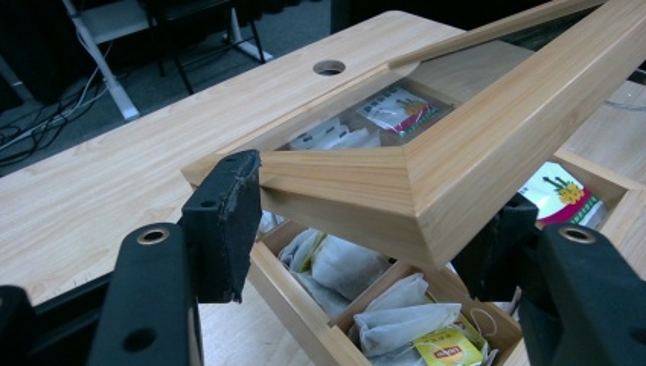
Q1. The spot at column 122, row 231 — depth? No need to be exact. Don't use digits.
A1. thirty-one centimetres

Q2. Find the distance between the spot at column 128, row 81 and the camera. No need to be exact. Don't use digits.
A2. one hundred eighty-five centimetres

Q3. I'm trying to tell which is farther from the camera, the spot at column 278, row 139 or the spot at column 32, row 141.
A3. the spot at column 32, row 141

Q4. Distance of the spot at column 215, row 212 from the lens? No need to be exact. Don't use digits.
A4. eight centimetres

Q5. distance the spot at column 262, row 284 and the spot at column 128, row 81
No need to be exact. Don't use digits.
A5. two hundred three centimetres

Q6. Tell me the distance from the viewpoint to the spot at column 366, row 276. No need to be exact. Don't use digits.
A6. twenty-one centimetres

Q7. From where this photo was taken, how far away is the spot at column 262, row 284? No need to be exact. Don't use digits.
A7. twenty-three centimetres

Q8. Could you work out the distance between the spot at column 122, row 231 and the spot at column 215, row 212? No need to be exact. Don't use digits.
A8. twenty-nine centimetres

